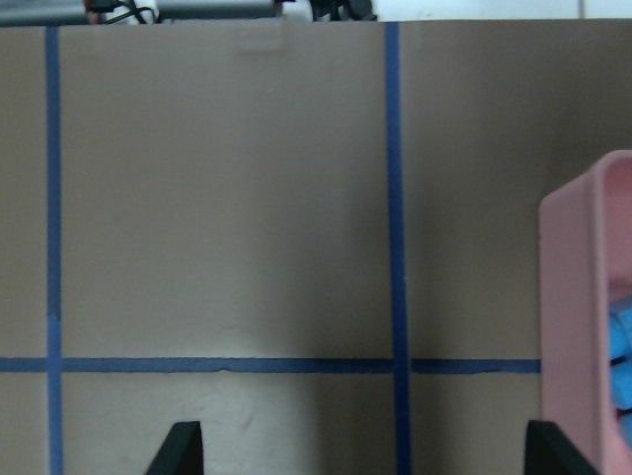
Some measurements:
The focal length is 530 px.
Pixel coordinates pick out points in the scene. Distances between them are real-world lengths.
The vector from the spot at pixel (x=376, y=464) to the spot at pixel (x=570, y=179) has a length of 23.6 cm.
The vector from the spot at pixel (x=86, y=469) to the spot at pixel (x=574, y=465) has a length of 35.3 cm.
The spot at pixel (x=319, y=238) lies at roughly 37.0 cm from the camera.
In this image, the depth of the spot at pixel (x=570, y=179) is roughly 36.1 cm.
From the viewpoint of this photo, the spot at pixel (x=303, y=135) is 37.3 cm away.
